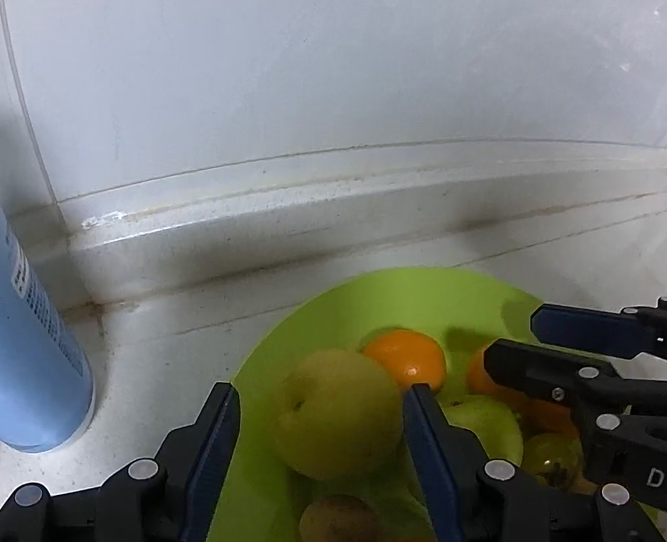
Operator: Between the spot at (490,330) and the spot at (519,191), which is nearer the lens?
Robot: The spot at (490,330) is nearer.
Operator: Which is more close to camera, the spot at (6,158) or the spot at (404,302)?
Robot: The spot at (6,158) is nearer the lens.
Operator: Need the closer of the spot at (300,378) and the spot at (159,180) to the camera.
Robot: That would be the spot at (300,378).
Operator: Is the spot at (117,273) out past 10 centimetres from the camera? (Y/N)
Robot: Y.
